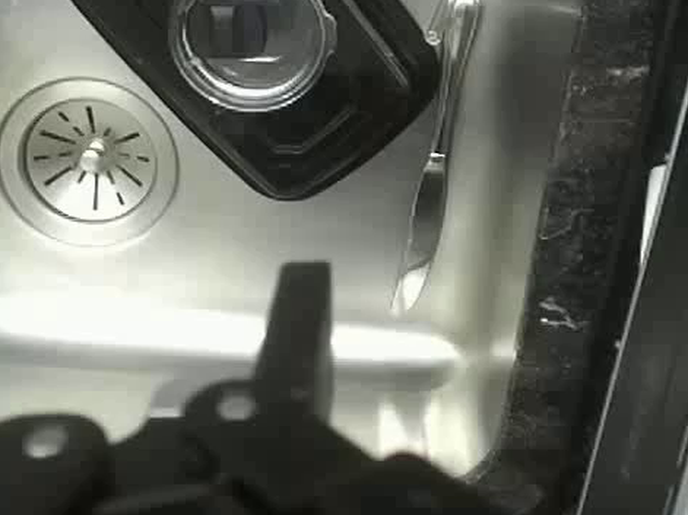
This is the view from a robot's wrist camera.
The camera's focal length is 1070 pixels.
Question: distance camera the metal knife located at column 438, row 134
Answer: 688 mm.

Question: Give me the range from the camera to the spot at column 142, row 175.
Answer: 713 mm.

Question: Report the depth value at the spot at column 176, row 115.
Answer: 648 mm.

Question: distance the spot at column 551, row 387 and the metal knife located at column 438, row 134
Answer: 183 mm.

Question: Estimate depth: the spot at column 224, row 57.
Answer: 622 mm.

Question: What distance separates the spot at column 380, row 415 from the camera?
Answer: 763 mm.

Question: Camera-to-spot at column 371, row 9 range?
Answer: 626 mm.

